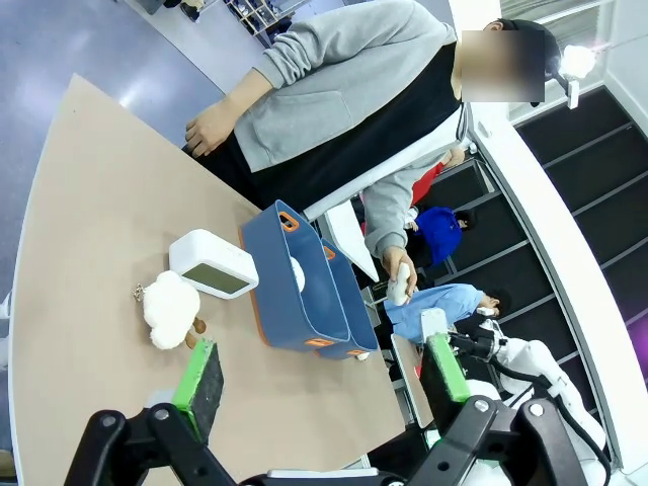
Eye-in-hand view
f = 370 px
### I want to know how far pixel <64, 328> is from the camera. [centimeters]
28.5 centimeters

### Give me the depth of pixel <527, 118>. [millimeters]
4648 millimeters

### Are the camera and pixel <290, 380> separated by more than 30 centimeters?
yes

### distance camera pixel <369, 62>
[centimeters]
73.4 centimeters

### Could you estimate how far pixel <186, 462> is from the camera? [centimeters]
7.5 centimeters

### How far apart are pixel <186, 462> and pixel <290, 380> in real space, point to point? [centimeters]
58.9 centimeters

